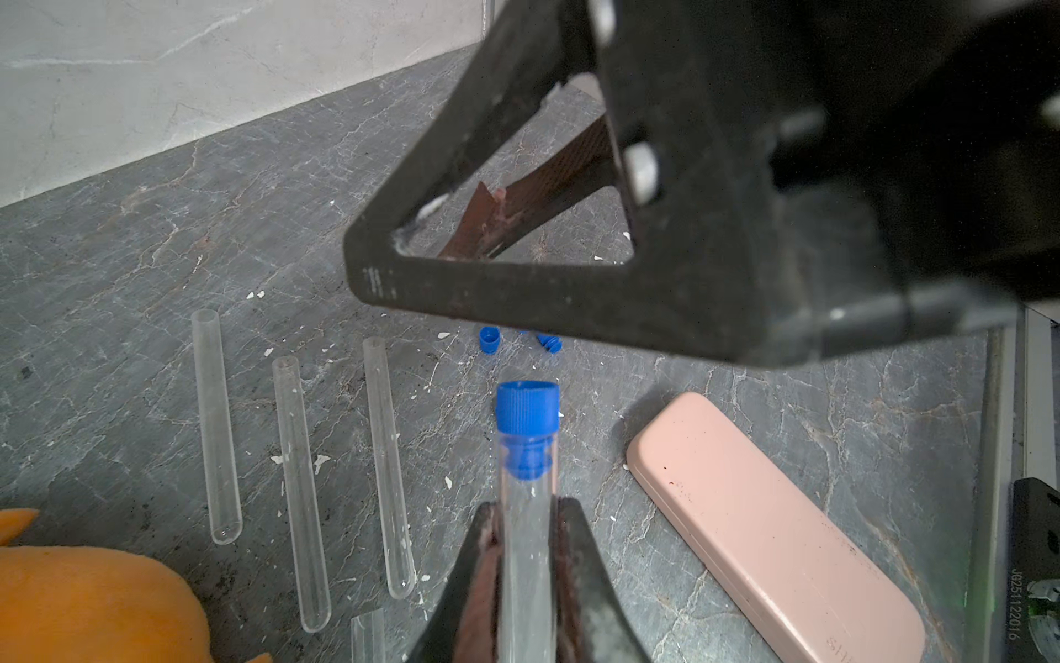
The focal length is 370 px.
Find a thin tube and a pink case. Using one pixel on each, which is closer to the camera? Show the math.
Thin tube: pixel (377, 371), depth ≈ 26.3 cm
Pink case: pixel (822, 604), depth ≈ 19.7 cm
Depths: 19.7 < 26.3
Closer to the camera: pink case
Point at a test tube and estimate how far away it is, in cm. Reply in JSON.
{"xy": [307, 544], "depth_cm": 20.9}
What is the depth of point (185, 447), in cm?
22.8
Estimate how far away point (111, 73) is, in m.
0.33
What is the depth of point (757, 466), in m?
0.23
